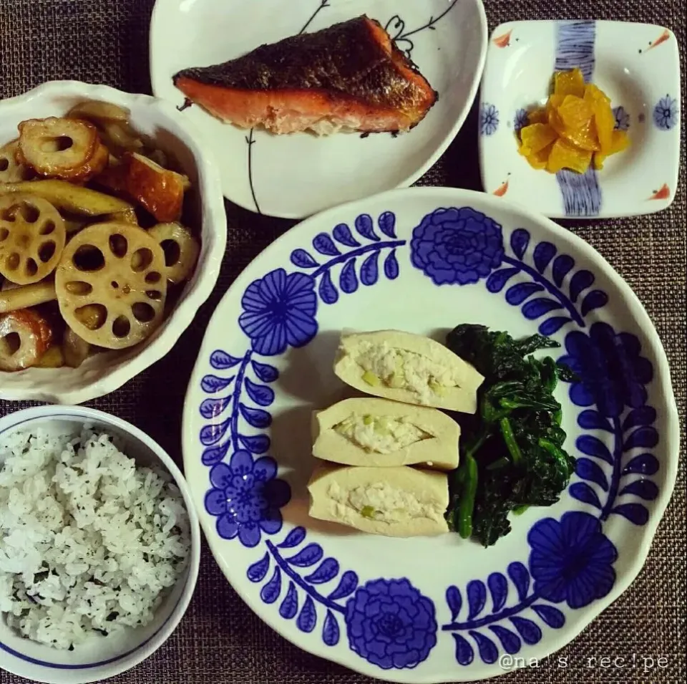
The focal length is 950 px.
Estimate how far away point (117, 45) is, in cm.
48.1
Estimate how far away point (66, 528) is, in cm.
43.8
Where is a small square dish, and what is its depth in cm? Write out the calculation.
Pixel: (632, 105)
Opposite edges: (486, 64), (678, 164)
Apparent size = sqrt((678 - 486)^2 + (164 - 64)^2) = 216 px
True size ≈ 10.8 cm
Depth = focal length * true size / apparent size = 950 * 10.8 / 216 = 47.5 cm
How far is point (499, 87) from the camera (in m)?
0.472
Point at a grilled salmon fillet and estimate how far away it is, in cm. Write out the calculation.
Pixel: (317, 83)
Opposite edges: (177, 87), (426, 81)
Apparent size = sqrt((426 - 177)^2 + (87 - 81)^2) = 249 px
True size ≈ 12.3 cm
Depth = focal length * true size / apparent size = 950 * 12.3 / 249 = 46.9 cm
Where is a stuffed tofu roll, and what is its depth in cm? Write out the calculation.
Pixel: (407, 370)
Opposite edges: (337, 352), (476, 389)
Apparent size = sqrt((476 - 337)^2 + (389 - 352)^2) = 144 px
True size ≈ 6.7 cm
Depth = focal length * true size / apparent size = 950 * 6.7 / 144 = 44.2 cm
